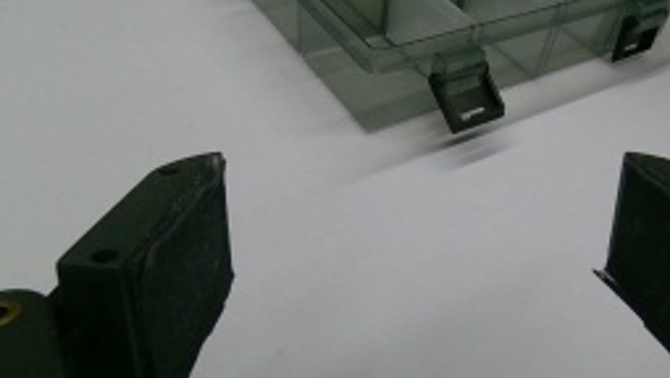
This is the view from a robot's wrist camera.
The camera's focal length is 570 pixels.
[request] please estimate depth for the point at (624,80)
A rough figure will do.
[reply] Depth: 28 centimetres.
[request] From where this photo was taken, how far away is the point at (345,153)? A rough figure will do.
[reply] The camera is 23 centimetres from the point at (345,153).
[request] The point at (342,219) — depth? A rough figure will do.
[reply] 20 centimetres from the camera.
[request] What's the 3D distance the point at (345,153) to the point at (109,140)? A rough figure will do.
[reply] About 9 centimetres apart.
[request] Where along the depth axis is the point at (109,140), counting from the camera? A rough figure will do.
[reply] Maybe 23 centimetres.
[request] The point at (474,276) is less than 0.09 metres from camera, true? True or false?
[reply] false
